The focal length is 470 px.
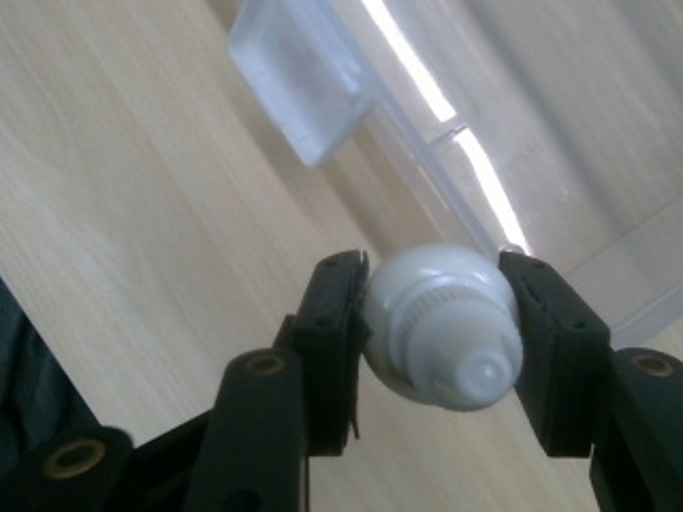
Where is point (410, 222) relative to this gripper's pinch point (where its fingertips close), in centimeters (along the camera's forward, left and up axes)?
(14.6, -2.0, 2.5)

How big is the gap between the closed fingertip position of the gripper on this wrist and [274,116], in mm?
128

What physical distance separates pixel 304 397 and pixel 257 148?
216mm

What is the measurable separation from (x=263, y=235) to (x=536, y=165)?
15.8 cm

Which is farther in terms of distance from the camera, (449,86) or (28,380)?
(28,380)

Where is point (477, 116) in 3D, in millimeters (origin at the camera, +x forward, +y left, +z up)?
(255, -76, 79)

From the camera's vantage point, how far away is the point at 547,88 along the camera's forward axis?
25.2 cm

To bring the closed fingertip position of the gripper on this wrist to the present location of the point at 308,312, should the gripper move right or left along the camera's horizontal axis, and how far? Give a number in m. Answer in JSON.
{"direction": "left", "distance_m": 0.025}

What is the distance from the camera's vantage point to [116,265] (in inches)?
10.50

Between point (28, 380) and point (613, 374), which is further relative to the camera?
point (28, 380)

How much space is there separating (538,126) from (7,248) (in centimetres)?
30.2

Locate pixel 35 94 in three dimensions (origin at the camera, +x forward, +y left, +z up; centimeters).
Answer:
(26.9, 16.6, 8.8)

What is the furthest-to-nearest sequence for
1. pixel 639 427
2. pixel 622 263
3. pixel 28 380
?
1. pixel 28 380
2. pixel 622 263
3. pixel 639 427

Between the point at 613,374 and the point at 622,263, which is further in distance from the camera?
the point at 622,263

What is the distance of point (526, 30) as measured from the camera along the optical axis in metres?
0.253

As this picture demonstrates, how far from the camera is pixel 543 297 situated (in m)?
0.081

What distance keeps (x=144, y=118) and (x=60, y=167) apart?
5.3 cm

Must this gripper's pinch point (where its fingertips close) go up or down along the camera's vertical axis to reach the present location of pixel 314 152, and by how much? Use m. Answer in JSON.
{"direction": "up", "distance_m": 0.051}

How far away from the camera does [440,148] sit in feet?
0.840

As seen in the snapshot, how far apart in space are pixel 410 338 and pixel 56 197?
0.847ft

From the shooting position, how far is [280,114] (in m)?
0.207

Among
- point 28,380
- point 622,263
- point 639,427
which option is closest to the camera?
point 639,427

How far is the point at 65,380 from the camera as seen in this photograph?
1.201 feet

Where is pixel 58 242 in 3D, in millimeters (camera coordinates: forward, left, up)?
(269, 154, 8)

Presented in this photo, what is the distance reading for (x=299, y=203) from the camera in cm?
26.1

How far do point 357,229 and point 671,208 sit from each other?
181 mm

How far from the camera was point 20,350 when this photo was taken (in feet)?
1.165
